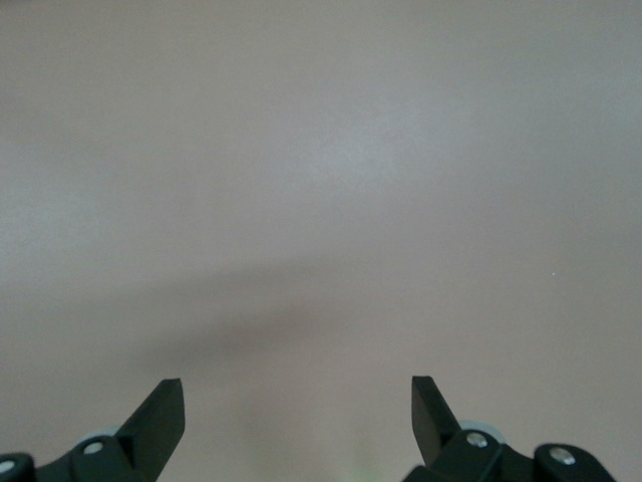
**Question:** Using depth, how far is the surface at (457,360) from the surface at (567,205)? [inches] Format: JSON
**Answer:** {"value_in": 12.4}

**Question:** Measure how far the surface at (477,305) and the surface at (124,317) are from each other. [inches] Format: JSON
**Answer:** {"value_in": 23.3}

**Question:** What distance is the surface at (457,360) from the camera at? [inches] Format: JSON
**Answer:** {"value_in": 26.1}

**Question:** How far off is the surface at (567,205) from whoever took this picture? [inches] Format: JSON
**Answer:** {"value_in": 24.9}

